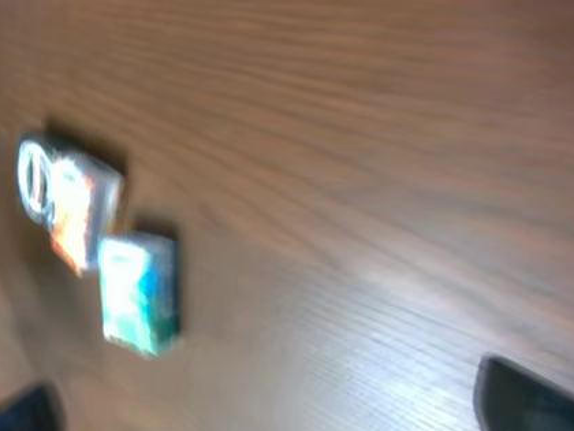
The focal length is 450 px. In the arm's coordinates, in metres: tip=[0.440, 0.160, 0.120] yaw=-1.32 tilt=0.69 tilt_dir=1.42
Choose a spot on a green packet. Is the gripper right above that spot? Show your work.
Green packet: at (140, 253)
Going straight down, the gripper lands at: (434, 282)
Error right in the image ≈ -0.169 m
Error up in the image ≈ -0.004 m
Image right, in the arm's axes = (cos(yaw), sin(yaw)) = (cos(-1.32), sin(-1.32)) = (0.248, -0.969)
Image up, in the arm's axes = (-sin(yaw), cos(yaw)) = (0.969, 0.248)
Move = error right × image right + error up × image up = -0.169 × (0.248, -0.969) + (-0.004) × (0.969, 0.248) = (-0.046, 0.163) m
Goal = tip + move = (0.440, 0.160) + (-0.046, 0.163) = (0.394, 0.323) m
Distance to move = √((-0.046)² + 0.163²) = 0.169 m
Lined up (within 0.02 m)? 0.169 ≥ 0.02, so no
